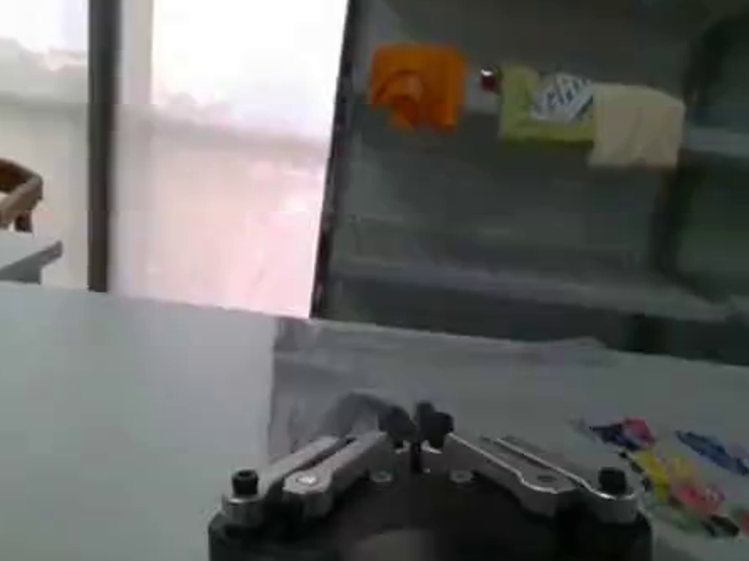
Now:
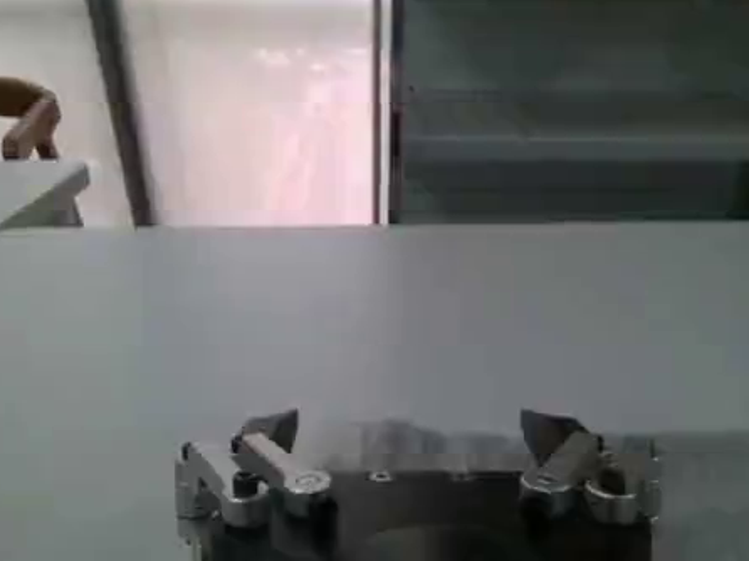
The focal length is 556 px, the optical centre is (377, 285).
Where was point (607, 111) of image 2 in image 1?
[509, 255]
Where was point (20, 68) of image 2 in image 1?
[15, 152]
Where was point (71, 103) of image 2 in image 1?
[54, 187]
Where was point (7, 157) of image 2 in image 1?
out of view
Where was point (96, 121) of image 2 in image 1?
[73, 205]
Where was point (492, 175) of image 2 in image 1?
[416, 297]
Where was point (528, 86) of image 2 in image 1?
[451, 227]
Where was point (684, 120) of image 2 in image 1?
[569, 270]
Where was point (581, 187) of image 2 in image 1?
[492, 316]
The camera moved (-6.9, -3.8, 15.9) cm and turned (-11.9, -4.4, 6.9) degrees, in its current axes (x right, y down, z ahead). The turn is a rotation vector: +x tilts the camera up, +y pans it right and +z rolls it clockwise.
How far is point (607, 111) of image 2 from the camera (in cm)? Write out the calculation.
Match in image 1: (509, 255)
Lens distortion: small
Without the rotation = (509, 255) rotated by (11.9, 4.4, -6.9) degrees = (549, 115)
Parallax in x = 549 - 607 = -58 px
Pixels from centre = 549 - 377 = 172 px
Depth = (focal length * move right - pixels from centre * move ahead) / parallax = (556 * (-6.9) - 172 * 15.9) / (-58) = (-3836.4 - 2734.8) / (-58) = -6571.2 / (-58) = 113.3 cm
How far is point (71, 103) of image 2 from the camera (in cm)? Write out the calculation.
Match in image 1: (54, 187)
Lens distortion: small
Without the rotation = (54, 187) rotated by (11.9, 4.4, -6.9) degrees = (78, 107)
Parallax in x = 78 - 71 = 7 px, too small to triangulate
Depth by eye ≈ 151.3 cm
